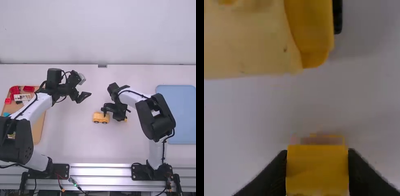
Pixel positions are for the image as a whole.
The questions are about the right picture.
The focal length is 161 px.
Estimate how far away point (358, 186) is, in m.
0.070
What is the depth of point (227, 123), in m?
0.097
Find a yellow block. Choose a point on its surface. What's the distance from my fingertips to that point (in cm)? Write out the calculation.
Where the fingertips would meet: at (317, 158), depth ≈ 9.5 cm
Yellow block: at (317, 175), depth ≈ 7.9 cm
Forward = object depth − fingertip depth = 7.9 − 9.5 = -1.6 cm
Right of the fingertips ≈ 0.0 cm
Down from the fingertips ≈ 0.3 cm
Distance = √(forward² + right² + down²) = √((-1.6)² + 0.0² + 0.3²) = 1.6 cm
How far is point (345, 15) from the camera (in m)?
0.065
